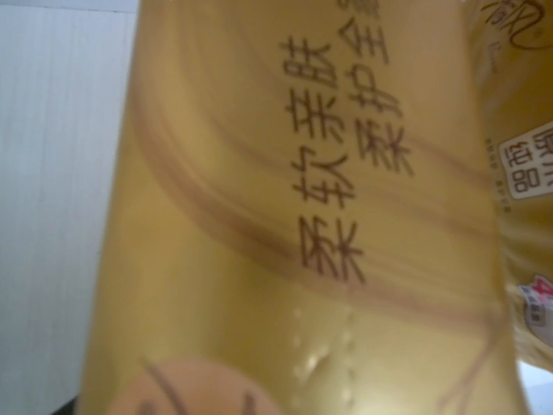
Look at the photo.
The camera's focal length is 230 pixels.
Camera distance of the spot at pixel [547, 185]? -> Approximately 79 millimeters.
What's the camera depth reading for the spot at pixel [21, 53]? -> Approximately 114 millimeters.
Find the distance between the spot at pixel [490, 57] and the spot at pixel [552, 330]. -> Approximately 105 millimeters.
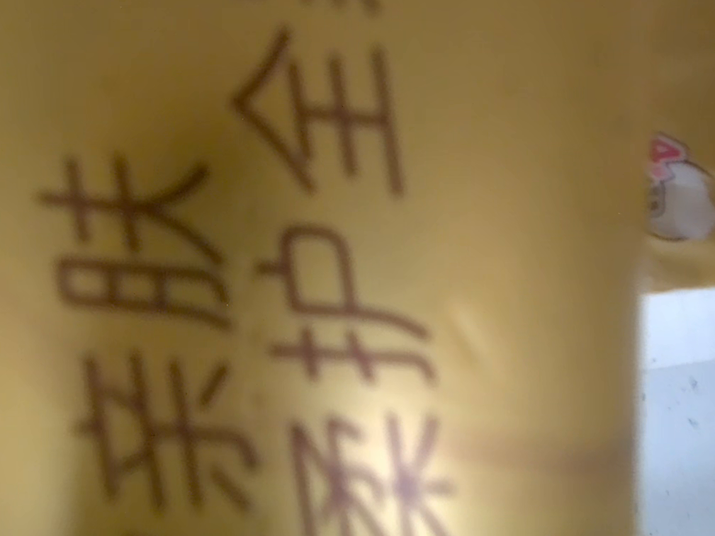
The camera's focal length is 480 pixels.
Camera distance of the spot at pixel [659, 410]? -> Approximately 253 millimeters.
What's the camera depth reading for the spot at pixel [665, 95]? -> Approximately 129 millimeters.
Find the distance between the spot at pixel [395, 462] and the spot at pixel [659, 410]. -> Approximately 231 millimeters.
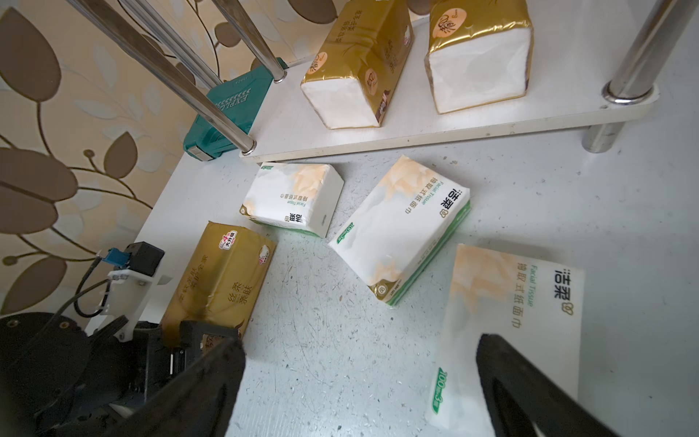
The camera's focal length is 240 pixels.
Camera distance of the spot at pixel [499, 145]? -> Approximately 308 millimeters.
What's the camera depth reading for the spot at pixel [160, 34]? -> Approximately 613 millimeters.
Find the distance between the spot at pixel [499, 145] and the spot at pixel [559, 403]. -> Approximately 307 millimeters.
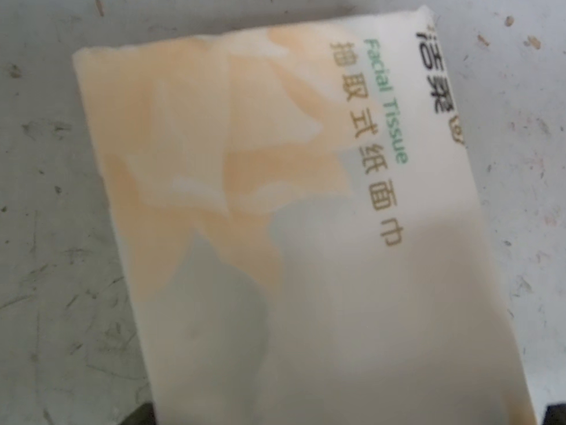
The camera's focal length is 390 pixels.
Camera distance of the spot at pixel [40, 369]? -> Approximately 134 millimeters.
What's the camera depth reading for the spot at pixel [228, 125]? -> Approximately 91 millimeters.
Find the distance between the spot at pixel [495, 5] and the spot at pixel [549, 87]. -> Approximately 41 millimeters.
